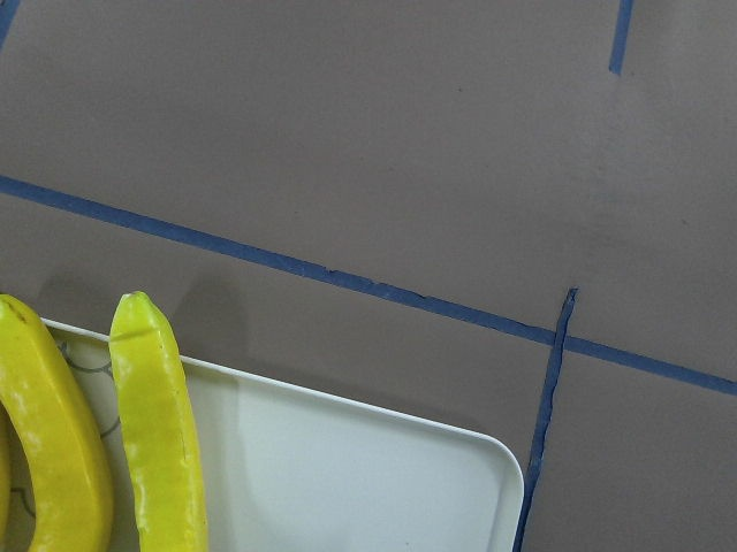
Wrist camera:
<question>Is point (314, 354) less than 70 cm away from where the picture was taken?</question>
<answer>yes</answer>
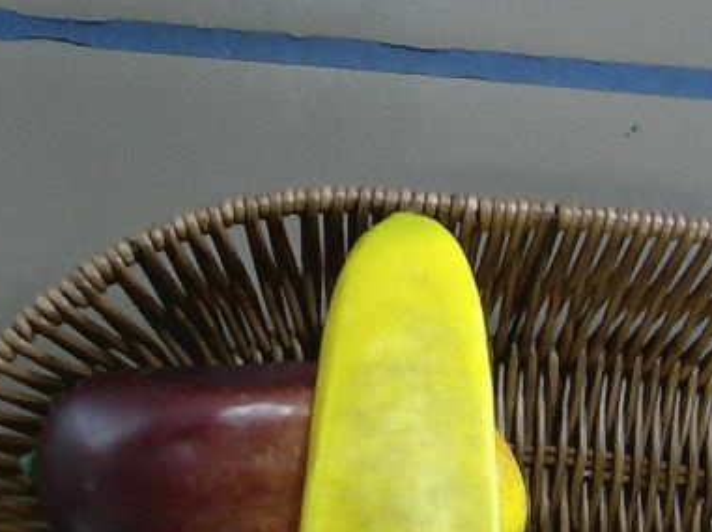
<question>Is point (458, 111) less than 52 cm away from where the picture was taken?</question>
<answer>yes</answer>
